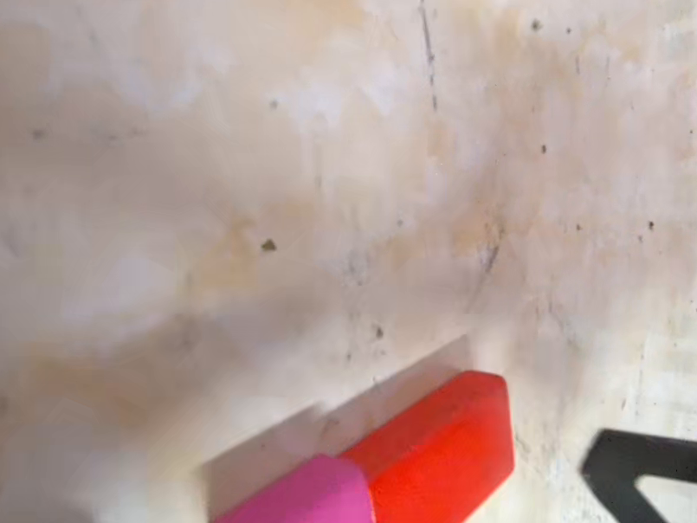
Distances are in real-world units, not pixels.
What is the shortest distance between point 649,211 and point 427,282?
0.193m

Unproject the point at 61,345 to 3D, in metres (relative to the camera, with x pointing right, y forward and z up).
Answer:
(-0.046, 0.093, -0.013)

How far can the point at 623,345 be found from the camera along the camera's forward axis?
27.7 centimetres

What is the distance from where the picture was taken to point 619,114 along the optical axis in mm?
267

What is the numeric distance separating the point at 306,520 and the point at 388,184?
0.078 meters

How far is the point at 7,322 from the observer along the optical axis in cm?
8.7

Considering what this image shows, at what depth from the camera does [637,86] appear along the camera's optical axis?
28.3 cm

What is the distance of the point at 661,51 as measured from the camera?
311 mm

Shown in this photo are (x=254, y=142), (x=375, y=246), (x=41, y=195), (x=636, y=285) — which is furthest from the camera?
(x=636, y=285)

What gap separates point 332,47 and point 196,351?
71 millimetres

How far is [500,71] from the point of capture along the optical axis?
190mm

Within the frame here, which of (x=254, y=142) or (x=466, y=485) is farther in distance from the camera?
(x=466, y=485)

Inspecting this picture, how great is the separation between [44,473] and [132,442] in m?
0.014

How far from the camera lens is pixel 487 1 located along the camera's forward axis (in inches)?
7.25

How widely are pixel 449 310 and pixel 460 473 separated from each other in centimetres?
4.3

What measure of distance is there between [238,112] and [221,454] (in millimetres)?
64

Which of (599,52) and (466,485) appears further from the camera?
(599,52)

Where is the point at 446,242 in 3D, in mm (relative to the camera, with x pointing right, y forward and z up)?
(28, 169, 5)

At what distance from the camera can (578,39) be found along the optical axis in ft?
0.774

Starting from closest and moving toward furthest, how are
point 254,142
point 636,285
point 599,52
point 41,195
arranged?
1. point 41,195
2. point 254,142
3. point 599,52
4. point 636,285

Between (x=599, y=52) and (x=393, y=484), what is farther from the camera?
(x=599, y=52)

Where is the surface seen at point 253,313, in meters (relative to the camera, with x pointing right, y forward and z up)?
(-0.020, 0.120, -0.010)

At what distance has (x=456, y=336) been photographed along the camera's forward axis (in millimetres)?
174
